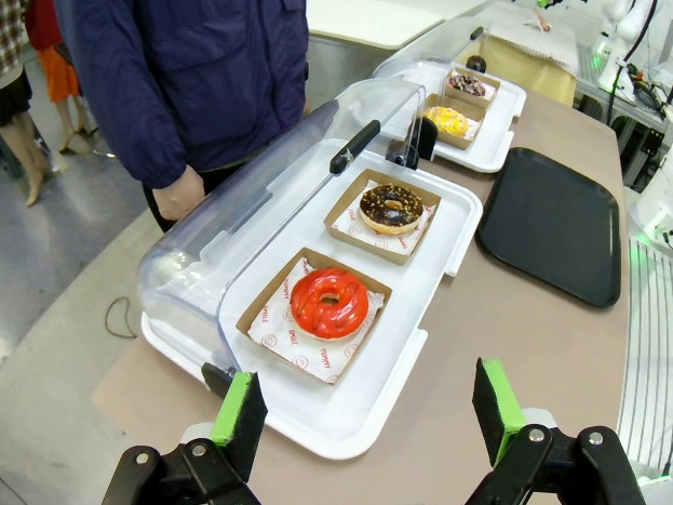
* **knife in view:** no
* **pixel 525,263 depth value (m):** 0.546
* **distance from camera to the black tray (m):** 0.613
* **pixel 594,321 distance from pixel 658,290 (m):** 0.421
